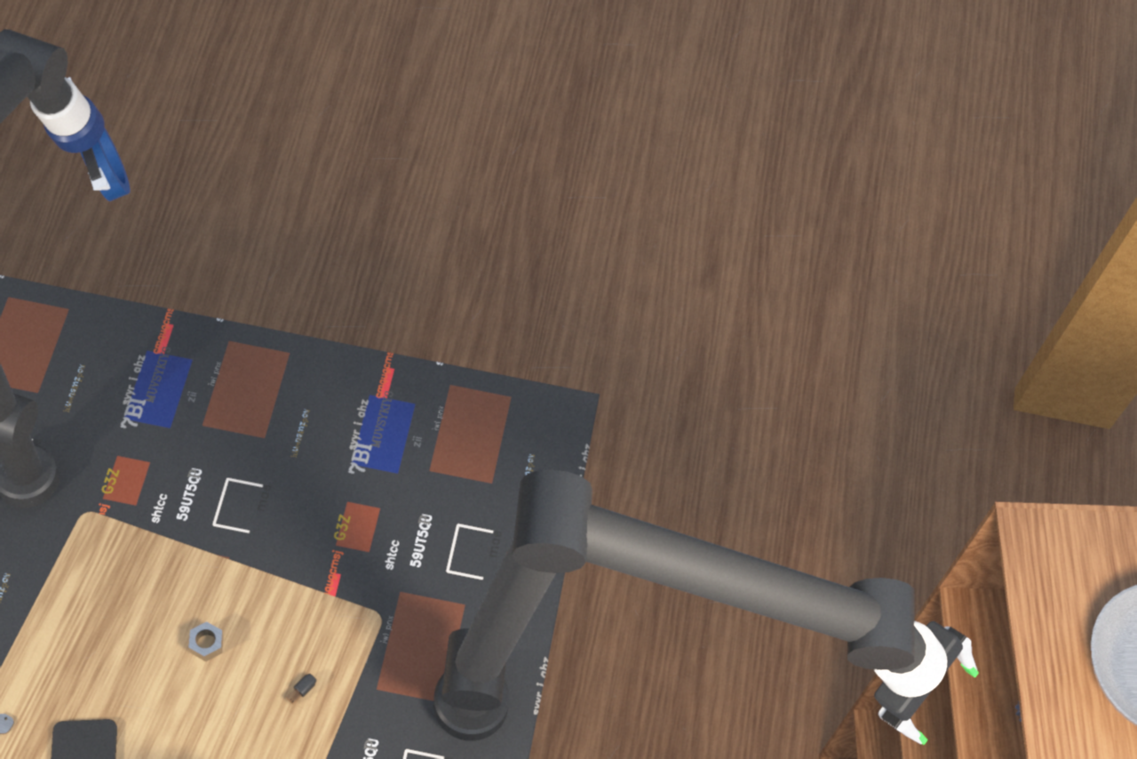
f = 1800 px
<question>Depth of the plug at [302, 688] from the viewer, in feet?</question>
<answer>7.1</answer>
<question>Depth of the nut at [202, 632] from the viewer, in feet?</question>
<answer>7.2</answer>
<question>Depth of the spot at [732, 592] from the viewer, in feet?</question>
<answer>5.8</answer>
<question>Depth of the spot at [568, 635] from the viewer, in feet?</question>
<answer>10.2</answer>
